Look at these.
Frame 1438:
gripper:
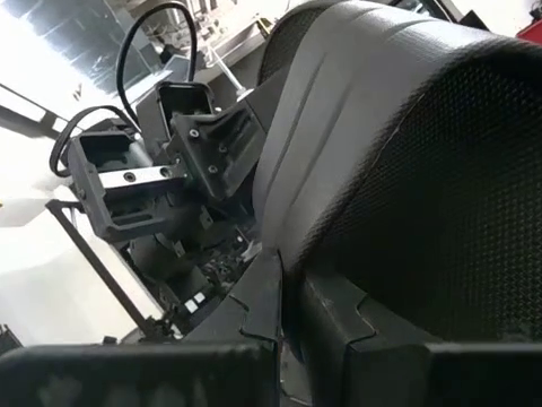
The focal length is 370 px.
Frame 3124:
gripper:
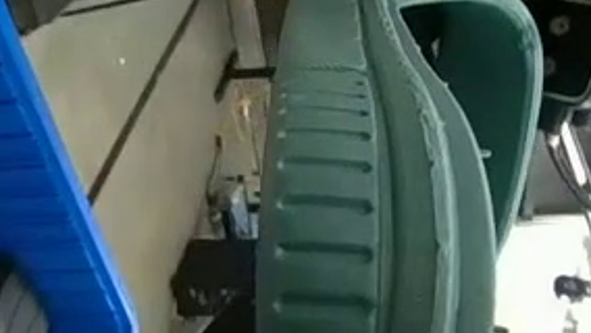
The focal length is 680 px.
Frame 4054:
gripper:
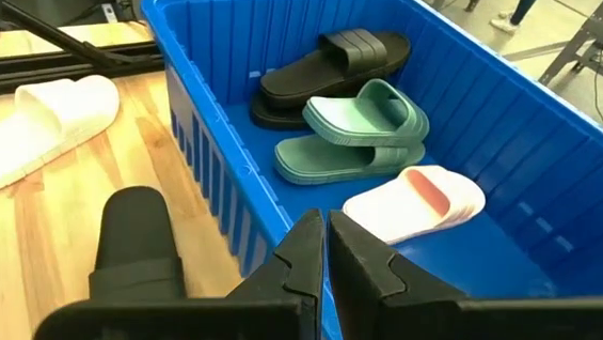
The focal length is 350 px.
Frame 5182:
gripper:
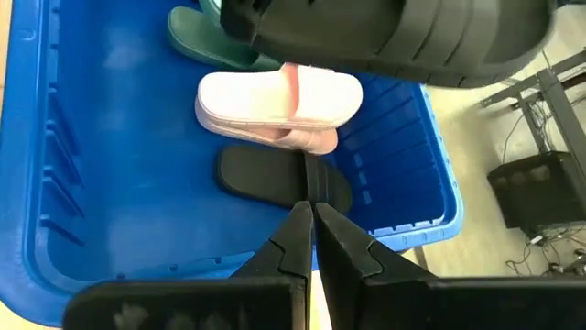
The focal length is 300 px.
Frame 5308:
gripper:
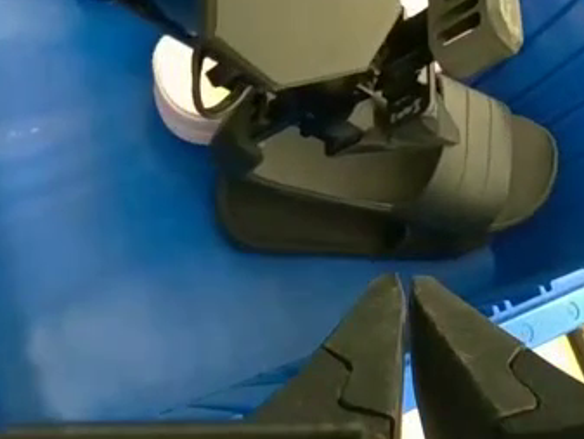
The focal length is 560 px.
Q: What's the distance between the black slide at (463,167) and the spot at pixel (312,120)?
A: Around 4.2 inches.
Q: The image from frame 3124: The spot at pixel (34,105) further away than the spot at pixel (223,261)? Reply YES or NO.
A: NO.
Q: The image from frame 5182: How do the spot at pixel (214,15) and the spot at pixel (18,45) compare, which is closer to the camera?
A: The spot at pixel (18,45).
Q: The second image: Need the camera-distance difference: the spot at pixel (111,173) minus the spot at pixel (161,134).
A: Around -24.7 inches.
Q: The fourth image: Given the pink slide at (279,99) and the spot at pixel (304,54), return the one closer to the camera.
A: The spot at pixel (304,54).
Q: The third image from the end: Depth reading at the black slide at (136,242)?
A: Around 15.4 inches.
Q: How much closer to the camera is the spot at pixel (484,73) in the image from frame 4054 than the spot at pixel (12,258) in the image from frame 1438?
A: 113.5 inches.
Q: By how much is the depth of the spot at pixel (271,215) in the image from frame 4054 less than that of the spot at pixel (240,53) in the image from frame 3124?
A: 204.0 inches.
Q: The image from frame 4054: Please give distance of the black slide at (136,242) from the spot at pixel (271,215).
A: Around 8.8 inches.
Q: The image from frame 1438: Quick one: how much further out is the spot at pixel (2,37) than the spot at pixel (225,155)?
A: Around 52.7 inches.
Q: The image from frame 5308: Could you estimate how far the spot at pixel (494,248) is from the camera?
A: Around 19.1 inches.
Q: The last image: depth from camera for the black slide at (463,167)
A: Around 13.3 inches.
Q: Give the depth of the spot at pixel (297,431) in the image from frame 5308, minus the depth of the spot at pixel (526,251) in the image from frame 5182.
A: -89.2 inches.
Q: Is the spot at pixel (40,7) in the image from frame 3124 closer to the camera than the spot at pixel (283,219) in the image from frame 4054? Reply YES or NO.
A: NO.
